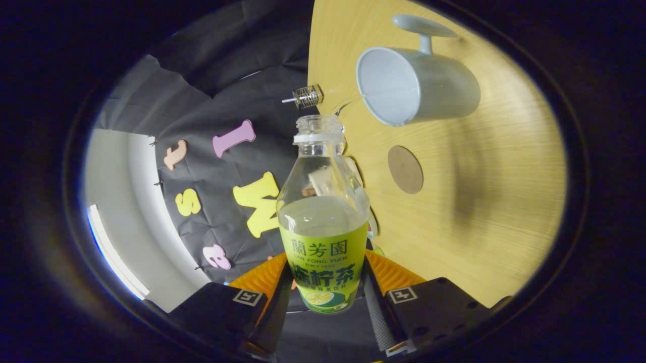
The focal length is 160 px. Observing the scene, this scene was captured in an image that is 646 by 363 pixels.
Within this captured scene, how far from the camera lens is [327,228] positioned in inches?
3.20

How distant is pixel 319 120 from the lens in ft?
0.297

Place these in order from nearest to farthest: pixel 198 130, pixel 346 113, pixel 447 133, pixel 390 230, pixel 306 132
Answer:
pixel 306 132
pixel 447 133
pixel 346 113
pixel 390 230
pixel 198 130

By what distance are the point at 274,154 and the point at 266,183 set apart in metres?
0.179

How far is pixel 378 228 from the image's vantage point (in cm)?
76.0

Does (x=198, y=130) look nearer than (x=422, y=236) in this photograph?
No

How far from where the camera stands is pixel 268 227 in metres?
0.844

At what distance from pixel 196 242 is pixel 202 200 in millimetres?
407

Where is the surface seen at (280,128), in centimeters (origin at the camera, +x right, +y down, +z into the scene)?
(-25.1, -34.5, 79.1)

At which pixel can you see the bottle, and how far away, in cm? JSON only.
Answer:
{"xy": [323, 216], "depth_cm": 8.3}

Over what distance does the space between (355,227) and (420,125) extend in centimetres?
20.1

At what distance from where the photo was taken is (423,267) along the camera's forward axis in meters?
0.338

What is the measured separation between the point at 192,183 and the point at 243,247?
587mm

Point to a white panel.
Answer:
[114, 202]

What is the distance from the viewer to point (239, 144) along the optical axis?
2.606 feet

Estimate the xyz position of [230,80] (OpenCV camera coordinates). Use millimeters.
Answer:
(-615, -755, 663)

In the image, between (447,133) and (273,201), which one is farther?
(273,201)

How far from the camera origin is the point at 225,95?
736mm

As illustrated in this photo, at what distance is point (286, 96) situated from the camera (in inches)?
30.17
